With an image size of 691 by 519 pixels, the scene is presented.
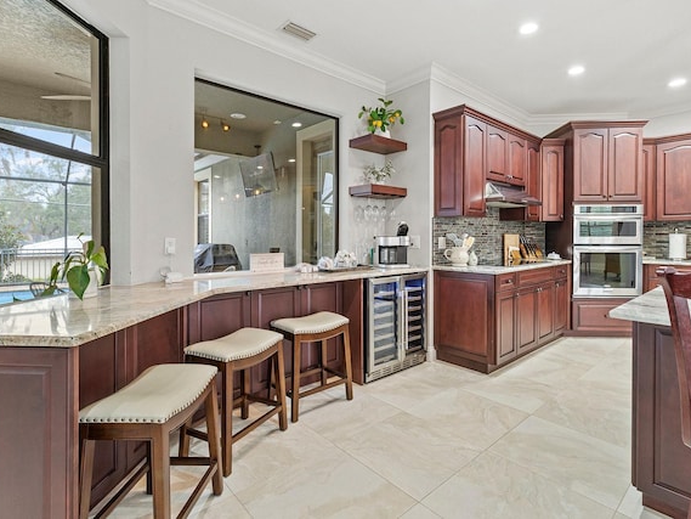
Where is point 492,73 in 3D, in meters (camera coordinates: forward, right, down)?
(3.95, 1.55, -1.96)

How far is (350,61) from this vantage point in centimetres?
367

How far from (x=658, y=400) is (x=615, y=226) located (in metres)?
3.67

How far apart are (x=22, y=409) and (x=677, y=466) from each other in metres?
2.46

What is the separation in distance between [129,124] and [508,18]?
2922 millimetres

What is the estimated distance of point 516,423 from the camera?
2.49 metres

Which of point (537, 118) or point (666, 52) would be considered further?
point (537, 118)

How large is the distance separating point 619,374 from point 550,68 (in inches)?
120

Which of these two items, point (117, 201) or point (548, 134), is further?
point (548, 134)

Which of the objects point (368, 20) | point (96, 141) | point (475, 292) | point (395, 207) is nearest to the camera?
point (96, 141)

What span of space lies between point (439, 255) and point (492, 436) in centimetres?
200

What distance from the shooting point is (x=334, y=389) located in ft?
10.2

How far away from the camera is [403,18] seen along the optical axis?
2981mm

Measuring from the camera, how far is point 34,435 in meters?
1.24

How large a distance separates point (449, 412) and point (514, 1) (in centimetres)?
302

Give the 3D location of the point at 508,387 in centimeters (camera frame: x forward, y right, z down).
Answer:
(313, 136, 107)

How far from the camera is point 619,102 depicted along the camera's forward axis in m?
4.77

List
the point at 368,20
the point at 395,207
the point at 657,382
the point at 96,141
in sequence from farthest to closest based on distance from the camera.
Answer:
the point at 395,207 > the point at 368,20 > the point at 96,141 > the point at 657,382

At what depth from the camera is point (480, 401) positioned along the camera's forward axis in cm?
284

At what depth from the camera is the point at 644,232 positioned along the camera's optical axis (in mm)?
5161

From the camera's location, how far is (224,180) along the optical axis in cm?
322

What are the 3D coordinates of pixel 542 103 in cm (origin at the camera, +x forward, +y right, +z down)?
(483, 254, -201)
